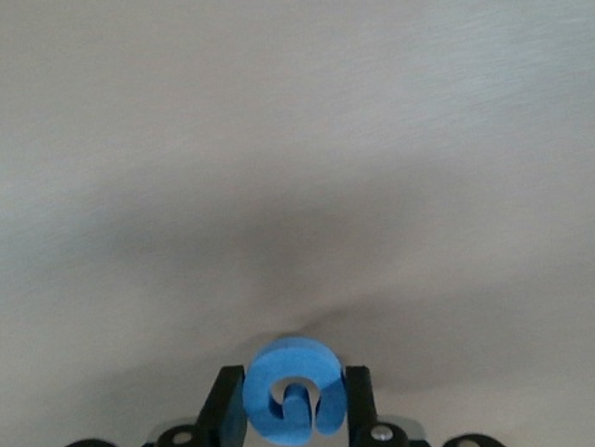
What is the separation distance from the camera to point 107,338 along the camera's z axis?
18.0cm

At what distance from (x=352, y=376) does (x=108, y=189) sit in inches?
3.95

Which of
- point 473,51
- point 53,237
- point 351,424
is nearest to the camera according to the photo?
point 351,424

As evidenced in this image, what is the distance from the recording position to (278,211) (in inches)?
6.60

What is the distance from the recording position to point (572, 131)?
0.15 meters

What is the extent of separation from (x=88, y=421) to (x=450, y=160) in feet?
0.51

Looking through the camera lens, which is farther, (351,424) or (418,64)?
(418,64)

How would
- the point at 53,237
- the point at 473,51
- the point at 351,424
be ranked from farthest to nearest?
the point at 53,237 > the point at 473,51 > the point at 351,424

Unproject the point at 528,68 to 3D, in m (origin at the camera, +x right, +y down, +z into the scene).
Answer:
(0.073, -0.049, 0.154)

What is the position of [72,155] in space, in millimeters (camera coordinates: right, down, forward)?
(-75, -23, 171)

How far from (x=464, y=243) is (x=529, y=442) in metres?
0.07

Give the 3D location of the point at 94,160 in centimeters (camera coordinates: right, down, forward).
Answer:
(-6.8, -2.1, 17.1)

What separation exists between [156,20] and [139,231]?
0.07 meters

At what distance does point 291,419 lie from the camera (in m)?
0.15

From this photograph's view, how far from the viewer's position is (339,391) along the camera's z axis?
14.7 centimetres

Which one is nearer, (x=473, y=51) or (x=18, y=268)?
(x=473, y=51)

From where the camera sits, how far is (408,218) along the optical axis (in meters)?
0.16

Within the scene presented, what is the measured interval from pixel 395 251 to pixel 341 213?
0.02 metres

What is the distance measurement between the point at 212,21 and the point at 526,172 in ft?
0.37

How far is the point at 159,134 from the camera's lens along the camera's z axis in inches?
6.60

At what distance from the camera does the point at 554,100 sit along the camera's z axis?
15.4 centimetres

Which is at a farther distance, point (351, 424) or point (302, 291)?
point (302, 291)

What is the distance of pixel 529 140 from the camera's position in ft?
0.52
